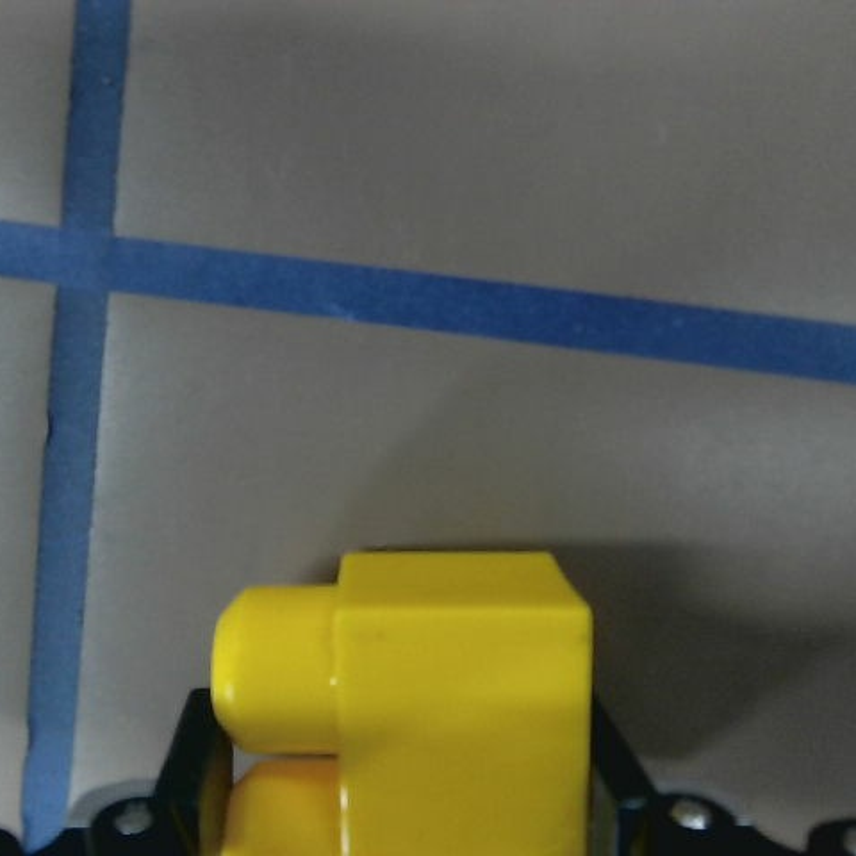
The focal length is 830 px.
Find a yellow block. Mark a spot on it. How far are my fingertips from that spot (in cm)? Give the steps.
Where the fingertips would meet: pixel (398, 728), depth ≈ 16.0 cm
Yellow block: pixel (419, 703), depth ≈ 11.9 cm
Ahead = object depth − fingertip depth = 11.9 − 16.0 = -4.1 cm
Right of the fingertips ≈ 0.0 cm
Down from the fingertips ≈ -1.8 cm
Total distance = √(ahead² + right² + down²) = √((-4.1)² + 0.0² + (-1.8)²) = 4.5 cm
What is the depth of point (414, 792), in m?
0.12
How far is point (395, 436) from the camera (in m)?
0.15
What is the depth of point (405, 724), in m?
0.12
